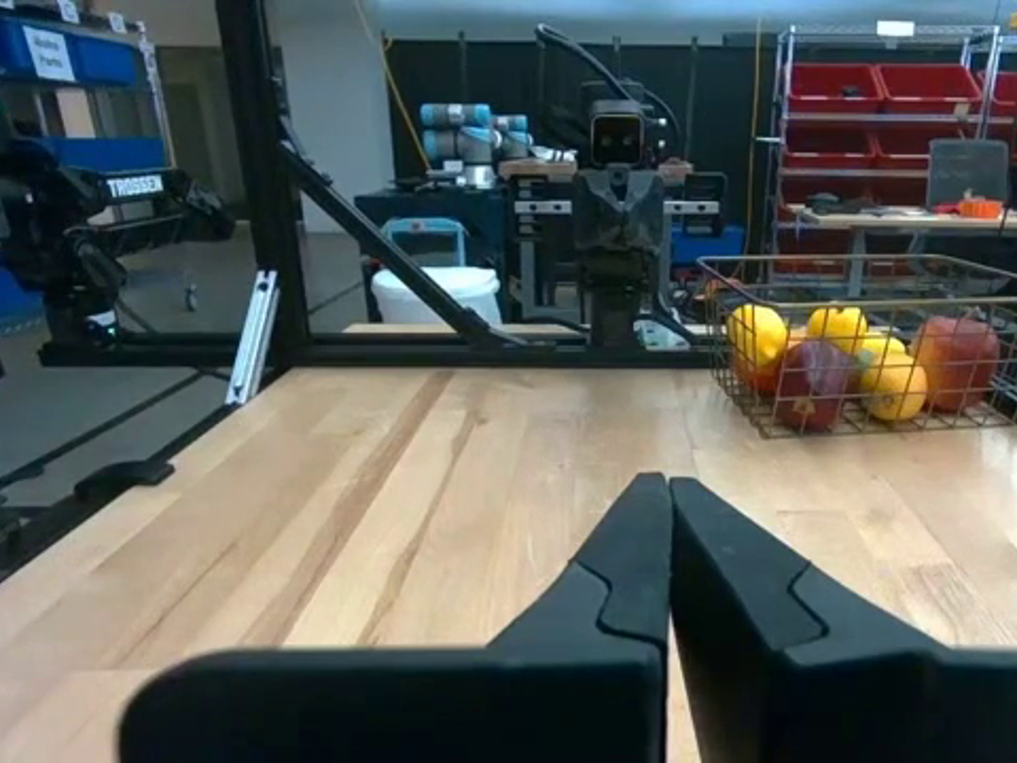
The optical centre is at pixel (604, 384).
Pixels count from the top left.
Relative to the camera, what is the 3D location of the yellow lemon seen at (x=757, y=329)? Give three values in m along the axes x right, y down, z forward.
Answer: [0.138, -0.051, 0.635]
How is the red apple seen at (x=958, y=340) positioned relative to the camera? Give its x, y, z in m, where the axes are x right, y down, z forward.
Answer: [0.316, -0.040, 0.615]
